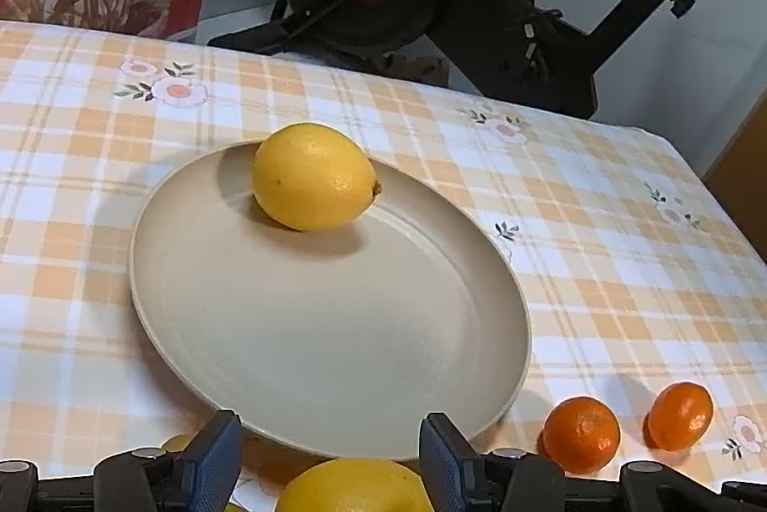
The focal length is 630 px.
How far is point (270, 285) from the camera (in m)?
0.304
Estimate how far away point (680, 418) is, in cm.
29.2
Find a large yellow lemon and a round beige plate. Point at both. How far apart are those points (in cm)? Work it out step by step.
Large yellow lemon: at (310, 178), depth: about 30.1 cm
Round beige plate: at (380, 321), depth: about 30.9 cm
Gap in the image plane: about 7.8 cm
Depth gap = 30.9 - 30.1 = 0.8 cm
Distance = sqrt(gap in the image plane^2 + depth gap^2) = sqrt(7.8^2 + 0.8^2) = 7.8 cm
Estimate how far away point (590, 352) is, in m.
0.345
